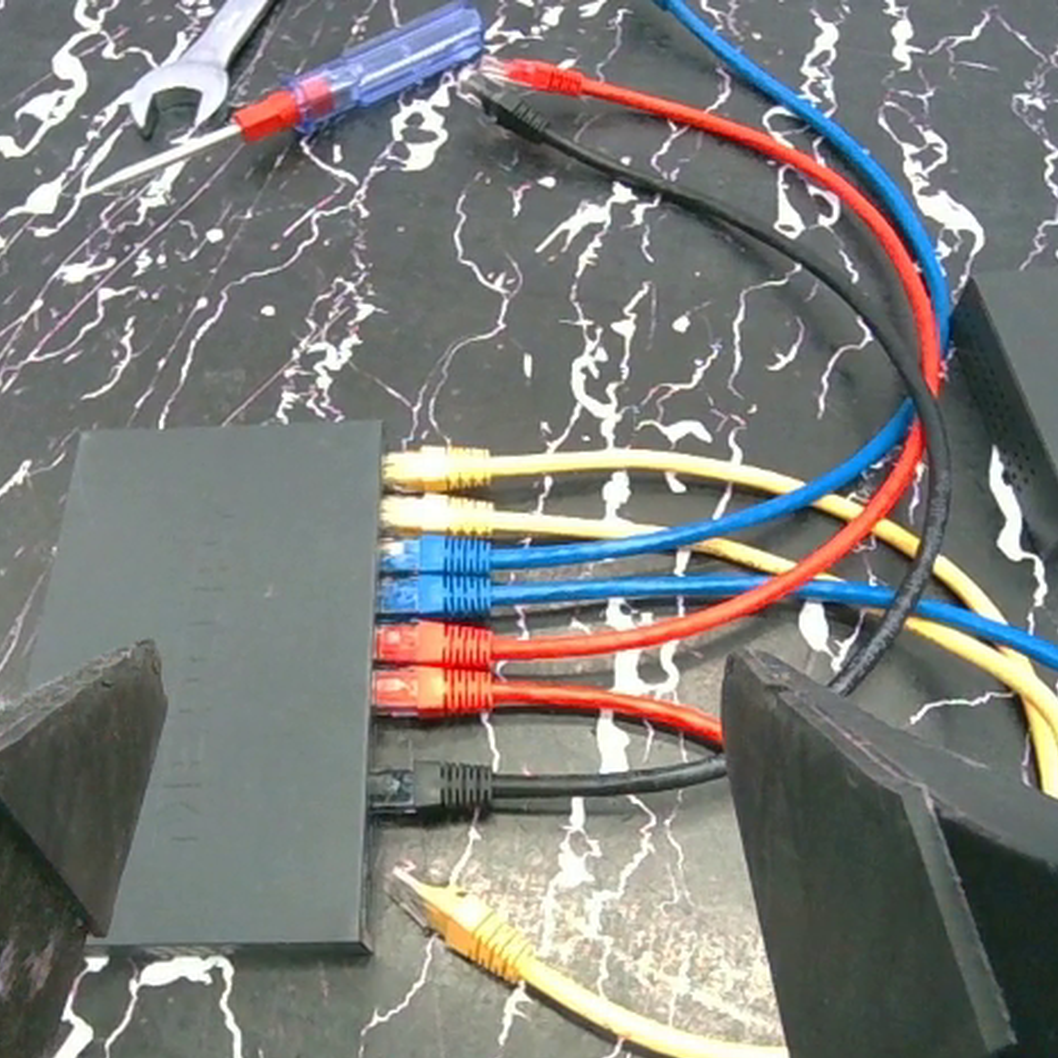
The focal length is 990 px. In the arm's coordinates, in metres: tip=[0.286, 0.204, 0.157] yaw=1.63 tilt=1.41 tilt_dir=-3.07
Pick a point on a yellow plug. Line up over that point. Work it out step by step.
Yellow plug: at (427, 466)
Spot straight below the gripper: (493, 880)
Error right in the image ≈ -0.018 m
Error up in the image ≈ 0.124 m
Image right, in the arm's axes = (cos(yaw), sin(yaw)) = (cos(1.63), sin(1.63)) = (-0.059, 0.998)
Image up, in the arm's axes = (-sin(yaw), cos(yaw)) = (-0.998, -0.059)
Move = error right · image right + error up · image up = -0.018 · (-0.059, 0.998) + 0.124 · (-0.998, -0.059) = (-0.123, -0.025) m
Target = tip + move = (0.286, 0.204) + (-0.123, -0.025) = (0.163, 0.179) m
Length of the move = √((-0.123)² + (-0.025)²) = 0.126 m
Lined up before moving (within 0.02 m)? 0.126 ≥ 0.02, so no
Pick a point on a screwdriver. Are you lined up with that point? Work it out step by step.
Screwdriver: at (402, 69)
Spot straight below the gripper: (493, 880)
Error right in the image ≈ -0.033 m
Error up in the image ≈ 0.335 m
Image right, in the arm's axes = (cos(yaw), sin(yaw)) = (cos(1.63), sin(1.63)) = (-0.059, 0.998)
Image up, in the arm's axes = (-sin(yaw), cos(yaw)) = (-0.998, -0.059)
Move = error right · image right + error up · image up = -0.033 · (-0.059, 0.998) + 0.335 · (-0.998, -0.059) = (-0.332, -0.053) m
Target = tip + move = (0.286, 0.204) + (-0.332, -0.053) = (-0.046, 0.151) m
Length of the move = √((-0.332)² + (-0.053)²) = 0.336 m
Lined up (within 0.02 m)? 0.336 ≥ 0.02, so no
